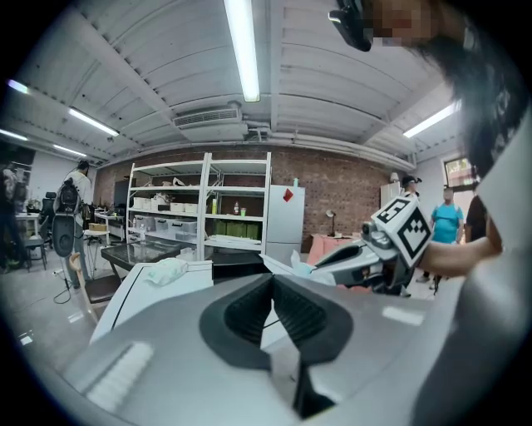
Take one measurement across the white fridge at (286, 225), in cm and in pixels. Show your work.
Actual size ≈ 52.7 cm
Edges: (267, 224), (302, 226)
Apparent size = √((302 - 267)² + (226 - 224)²) = 35 px
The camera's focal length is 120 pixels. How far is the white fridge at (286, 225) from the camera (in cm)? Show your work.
Distance = focal length × actual size / apparent size = 120 × 52.7 / 35 = 180.7 cm
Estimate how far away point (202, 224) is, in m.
1.84
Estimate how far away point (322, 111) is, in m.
1.74
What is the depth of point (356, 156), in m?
2.47
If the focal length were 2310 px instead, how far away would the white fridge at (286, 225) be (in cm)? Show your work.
Distance = focal length × actual size / apparent size = 2310 × 52.7 / 35 = 3478.2 cm
